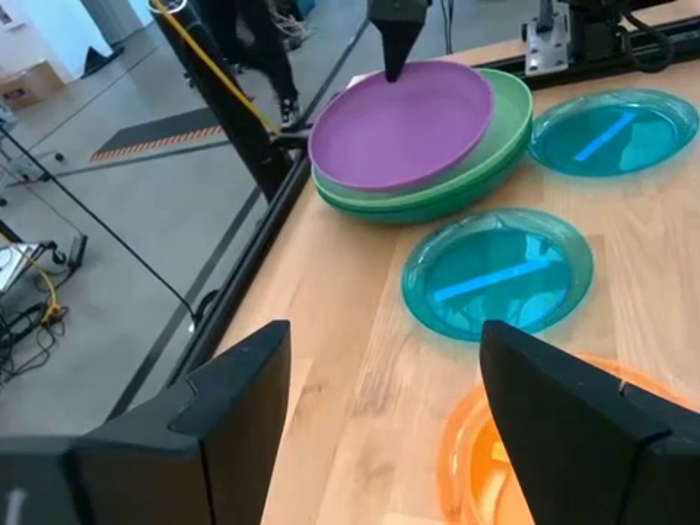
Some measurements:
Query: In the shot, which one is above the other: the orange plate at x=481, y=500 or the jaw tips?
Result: The jaw tips.
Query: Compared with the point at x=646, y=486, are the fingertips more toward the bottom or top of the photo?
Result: Top.
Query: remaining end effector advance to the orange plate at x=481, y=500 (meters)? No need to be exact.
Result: About 0.13m.
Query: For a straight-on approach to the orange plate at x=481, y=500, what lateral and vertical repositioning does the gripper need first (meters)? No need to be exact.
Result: Right: 0.07m, then down: 0.18m.
